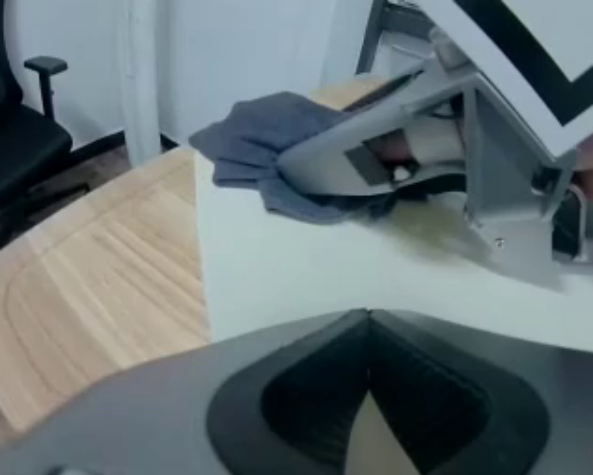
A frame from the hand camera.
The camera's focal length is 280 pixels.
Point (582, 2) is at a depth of 0.033m.
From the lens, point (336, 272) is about 0.135m away.
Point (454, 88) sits 0.075m from the camera.
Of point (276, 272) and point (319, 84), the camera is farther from point (319, 84).
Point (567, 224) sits 0.104m from the camera.
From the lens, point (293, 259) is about 0.139m away.
